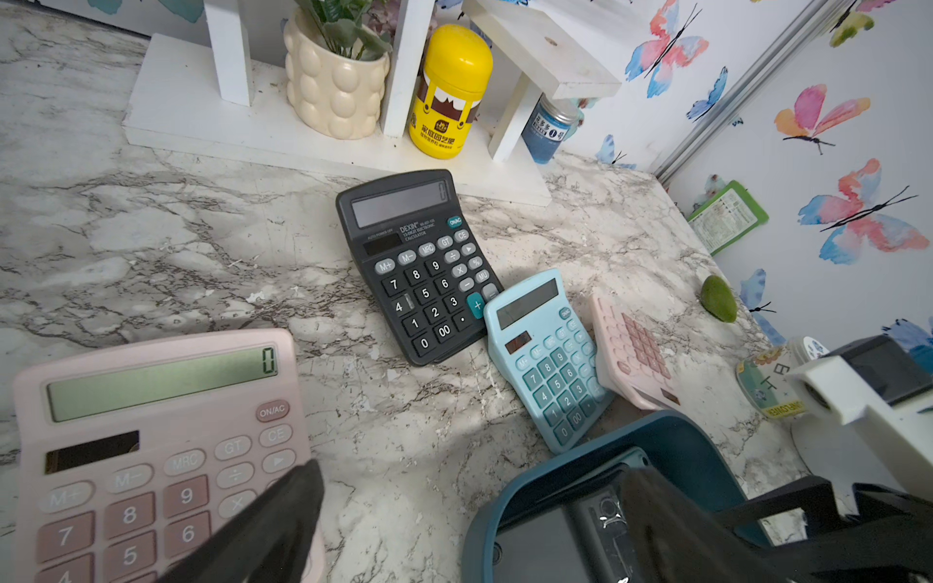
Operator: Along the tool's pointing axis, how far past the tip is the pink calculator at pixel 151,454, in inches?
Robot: Roughly 2 inches ahead of the tips.
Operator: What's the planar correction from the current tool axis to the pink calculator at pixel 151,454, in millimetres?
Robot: You'd move 173 millimetres left and 62 millimetres down.
